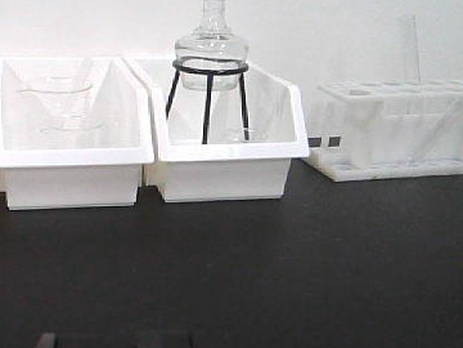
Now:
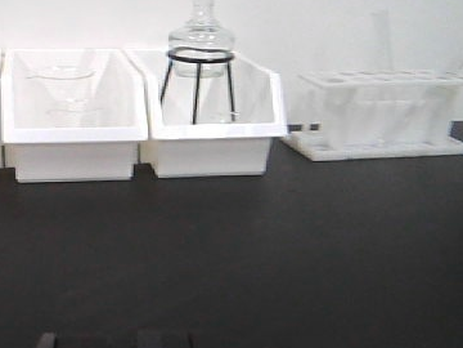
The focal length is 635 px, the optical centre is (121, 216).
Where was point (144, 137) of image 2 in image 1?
[150, 159]
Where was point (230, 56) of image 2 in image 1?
[244, 66]
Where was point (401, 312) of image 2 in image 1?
out of view
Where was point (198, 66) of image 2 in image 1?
[208, 78]
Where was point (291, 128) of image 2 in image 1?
[310, 144]
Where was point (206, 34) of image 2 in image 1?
[216, 42]
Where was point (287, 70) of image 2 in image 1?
[305, 81]
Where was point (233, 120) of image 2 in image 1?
[247, 138]
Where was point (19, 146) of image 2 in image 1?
[10, 170]
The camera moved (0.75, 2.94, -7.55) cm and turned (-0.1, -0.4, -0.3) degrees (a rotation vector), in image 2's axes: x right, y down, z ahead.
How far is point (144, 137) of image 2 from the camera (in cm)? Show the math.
Same point in image 1: (150, 159)
Lens distortion: small
Corrected for the turn = (150, 159) rotated by (0.1, 0.4, 0.3) degrees = (155, 158)
Shift in y = 158 - 137 = 21 px
Pixels from centre = 158 - 216 = -58 px
Depth = (focal length · move down - pixels from centre · move ahead) / shift = (635 · 2.94 - (-58) · (-7.55)) / 21 = (1866.9 - 437.9) / 21 = 1429 / 21 = 68.0 cm
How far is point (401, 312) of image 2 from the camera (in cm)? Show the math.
Same point in image 1: out of view, so can't triangulate
Estimated depth ≈ 47.5 cm
